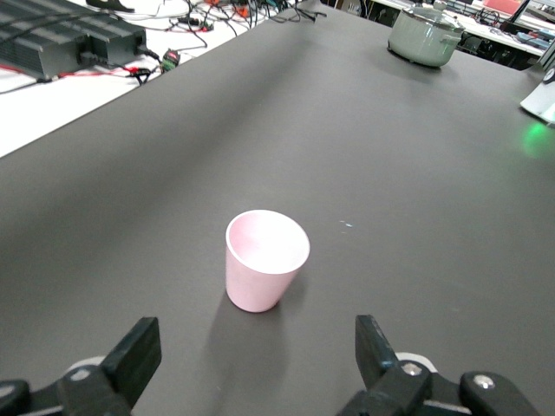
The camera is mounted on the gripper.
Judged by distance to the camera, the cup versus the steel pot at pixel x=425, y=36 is closer.
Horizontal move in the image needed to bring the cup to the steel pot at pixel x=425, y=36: right.
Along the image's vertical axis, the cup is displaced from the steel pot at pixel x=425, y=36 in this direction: down.
